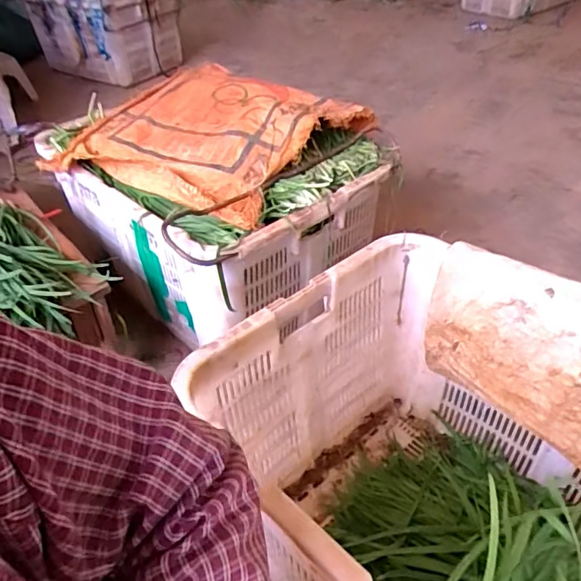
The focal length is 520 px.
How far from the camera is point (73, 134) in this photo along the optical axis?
1.120 m

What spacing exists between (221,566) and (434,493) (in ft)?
1.973

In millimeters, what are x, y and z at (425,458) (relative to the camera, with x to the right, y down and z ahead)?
(232, 290, 902)

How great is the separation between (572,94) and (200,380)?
7.209 feet

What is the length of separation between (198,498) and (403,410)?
0.707m

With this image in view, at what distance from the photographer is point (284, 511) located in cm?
46.9

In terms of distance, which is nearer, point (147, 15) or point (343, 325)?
point (343, 325)

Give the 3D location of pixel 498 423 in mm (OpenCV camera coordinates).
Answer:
(348, 223, 875)

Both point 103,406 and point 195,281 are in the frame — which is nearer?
point 103,406

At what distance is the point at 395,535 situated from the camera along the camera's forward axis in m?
0.749

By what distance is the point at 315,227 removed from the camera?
92.0cm

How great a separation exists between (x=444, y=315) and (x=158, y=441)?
1.982ft

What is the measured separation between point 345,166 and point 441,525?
2.067 feet

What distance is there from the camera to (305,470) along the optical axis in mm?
899

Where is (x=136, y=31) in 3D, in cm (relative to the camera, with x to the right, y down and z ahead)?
(-69.9, -117.0, 236.7)

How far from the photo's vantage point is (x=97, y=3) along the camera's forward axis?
2216 mm

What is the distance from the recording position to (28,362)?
26.3cm

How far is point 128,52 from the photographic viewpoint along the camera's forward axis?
2.488 meters

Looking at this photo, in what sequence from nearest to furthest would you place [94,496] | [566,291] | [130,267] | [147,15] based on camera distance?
[94,496] < [566,291] < [130,267] < [147,15]

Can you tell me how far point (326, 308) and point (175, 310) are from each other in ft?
1.270

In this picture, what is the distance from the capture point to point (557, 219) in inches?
58.45

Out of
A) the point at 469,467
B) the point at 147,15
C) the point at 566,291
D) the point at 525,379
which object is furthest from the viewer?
the point at 147,15
